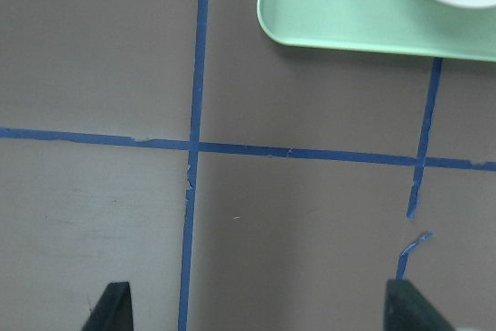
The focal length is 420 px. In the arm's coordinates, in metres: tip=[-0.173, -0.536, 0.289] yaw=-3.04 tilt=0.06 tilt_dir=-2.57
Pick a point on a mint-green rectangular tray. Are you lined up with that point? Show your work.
Mint-green rectangular tray: pixel (377, 14)
Spot straight below the gripper: (230, 178)
Gap right in the picture ~ 0.146 m
Gap up in the picture ~ 0.162 m
Picture right, in the arm's axes = (cos(yaw), sin(yaw)) = (cos(-3.04), sin(-3.04)) = (-0.995, -0.101)
Picture up, in the arm's axes = (-sin(yaw), cos(yaw)) = (0.101, -0.995)
Move = gap right * picture right + gap up * picture up = 0.146 * (-0.995, -0.101) + 0.162 * (0.101, -0.995) = (-0.129, -0.176) m
New position = tip + move = (-0.173, -0.536) + (-0.129, -0.176) = (-0.302, -0.712) m
Length of the move = sqrt((-0.129)**2 + (-0.176)**2) = 0.218 m
Lined up (within 0.02 m)? 0.218 >= 0.02, so no
